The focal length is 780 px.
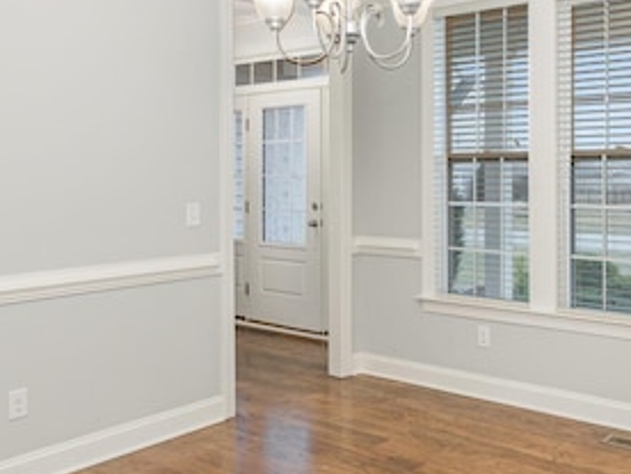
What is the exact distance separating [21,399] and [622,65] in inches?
131

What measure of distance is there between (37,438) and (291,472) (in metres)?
1.13

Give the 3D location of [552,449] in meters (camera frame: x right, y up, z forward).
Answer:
(1.15, -1.03, 3.73)

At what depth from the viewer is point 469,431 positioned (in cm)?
404

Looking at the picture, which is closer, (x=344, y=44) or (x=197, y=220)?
(x=344, y=44)

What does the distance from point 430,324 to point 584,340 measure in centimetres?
102

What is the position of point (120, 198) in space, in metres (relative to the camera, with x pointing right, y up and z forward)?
(-0.94, 0.20, 3.90)

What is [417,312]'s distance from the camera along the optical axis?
4910 mm

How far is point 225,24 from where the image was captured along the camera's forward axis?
169 inches

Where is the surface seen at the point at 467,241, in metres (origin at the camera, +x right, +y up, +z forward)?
(0.94, -0.02, 4.71)

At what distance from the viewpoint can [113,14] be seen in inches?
149

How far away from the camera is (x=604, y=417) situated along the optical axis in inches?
159

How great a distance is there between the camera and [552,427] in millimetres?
4054

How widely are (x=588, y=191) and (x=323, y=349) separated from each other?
8.81 feet

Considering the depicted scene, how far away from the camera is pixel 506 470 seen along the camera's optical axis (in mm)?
3516

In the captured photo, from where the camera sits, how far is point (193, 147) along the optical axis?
4.20 meters

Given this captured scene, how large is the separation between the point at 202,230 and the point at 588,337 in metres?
2.17

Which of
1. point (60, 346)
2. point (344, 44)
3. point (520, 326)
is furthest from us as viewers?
point (520, 326)

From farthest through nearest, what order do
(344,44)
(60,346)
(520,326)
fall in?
(520,326)
(60,346)
(344,44)

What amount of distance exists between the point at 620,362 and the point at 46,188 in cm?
296

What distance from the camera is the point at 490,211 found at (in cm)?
458

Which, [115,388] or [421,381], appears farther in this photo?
[421,381]
